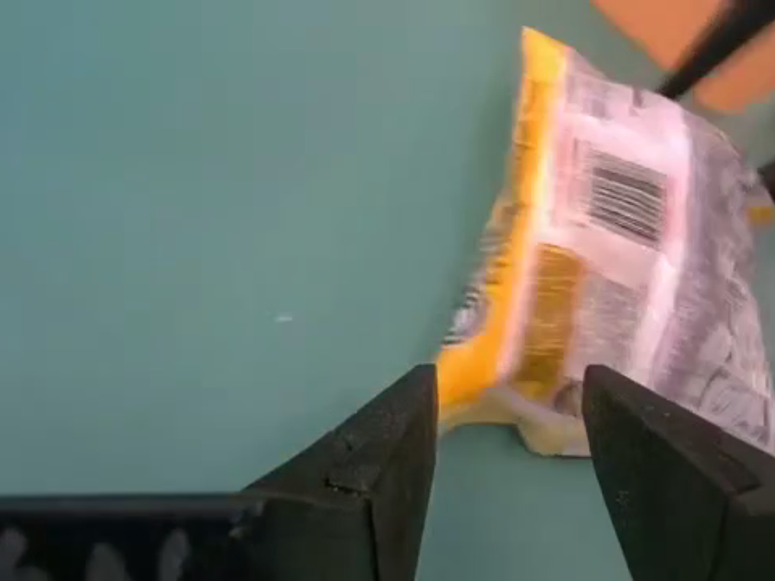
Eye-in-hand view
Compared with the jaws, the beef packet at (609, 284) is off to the right.
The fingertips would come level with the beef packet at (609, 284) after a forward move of 2.7 centimeters.
